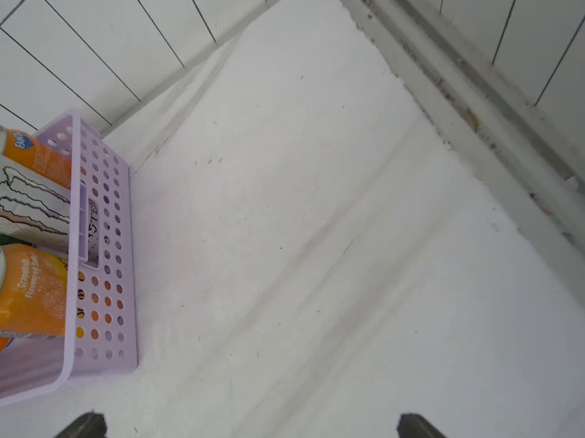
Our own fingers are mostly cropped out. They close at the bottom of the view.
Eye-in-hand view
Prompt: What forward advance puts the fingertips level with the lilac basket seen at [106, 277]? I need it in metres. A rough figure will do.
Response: approximately 0.18 meters

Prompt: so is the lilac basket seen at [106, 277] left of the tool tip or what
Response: yes

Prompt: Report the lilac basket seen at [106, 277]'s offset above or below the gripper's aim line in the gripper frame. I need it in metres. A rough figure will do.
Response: down: 0.05 meters

